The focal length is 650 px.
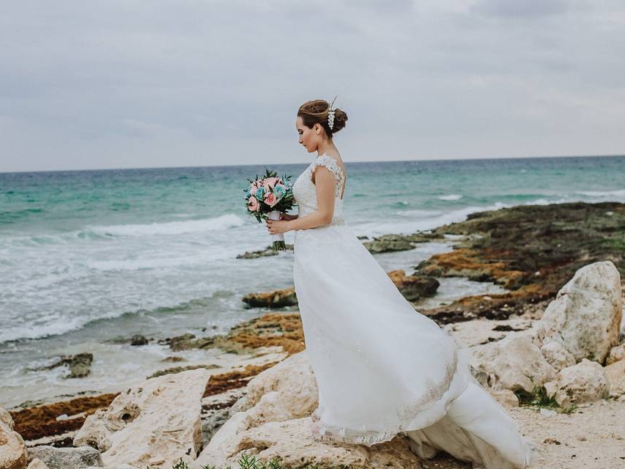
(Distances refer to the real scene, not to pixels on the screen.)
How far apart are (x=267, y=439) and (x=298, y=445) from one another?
1.00 feet

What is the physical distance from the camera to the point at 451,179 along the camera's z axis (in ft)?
252

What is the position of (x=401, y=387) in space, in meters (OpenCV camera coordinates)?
(0.57, 0.98, 4.21)

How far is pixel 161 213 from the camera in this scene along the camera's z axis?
4057 centimetres

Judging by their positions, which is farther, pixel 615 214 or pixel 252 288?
pixel 615 214

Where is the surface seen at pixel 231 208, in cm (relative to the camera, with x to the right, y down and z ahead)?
(-530, -171, 4299)

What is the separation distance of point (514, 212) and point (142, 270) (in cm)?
1990

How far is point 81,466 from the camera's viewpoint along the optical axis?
5.09m

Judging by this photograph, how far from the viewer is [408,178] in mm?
78955

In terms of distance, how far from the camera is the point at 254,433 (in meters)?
4.70

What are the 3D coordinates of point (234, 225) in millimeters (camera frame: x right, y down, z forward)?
(-4085, -482, 34391)

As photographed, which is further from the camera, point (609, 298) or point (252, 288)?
point (252, 288)

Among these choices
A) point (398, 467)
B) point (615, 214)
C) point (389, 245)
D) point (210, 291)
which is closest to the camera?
point (398, 467)

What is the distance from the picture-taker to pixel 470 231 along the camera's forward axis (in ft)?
90.3

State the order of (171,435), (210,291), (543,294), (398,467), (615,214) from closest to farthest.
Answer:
1. (398,467)
2. (171,435)
3. (543,294)
4. (210,291)
5. (615,214)

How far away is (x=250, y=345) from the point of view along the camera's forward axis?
12208mm

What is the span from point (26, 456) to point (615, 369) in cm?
620

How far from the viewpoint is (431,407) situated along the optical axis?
4.19m

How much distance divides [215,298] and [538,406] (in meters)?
11.3

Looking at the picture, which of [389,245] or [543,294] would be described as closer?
[543,294]

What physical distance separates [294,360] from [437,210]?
1415 inches

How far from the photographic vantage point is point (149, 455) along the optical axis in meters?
5.39

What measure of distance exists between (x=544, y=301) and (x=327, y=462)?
425 inches
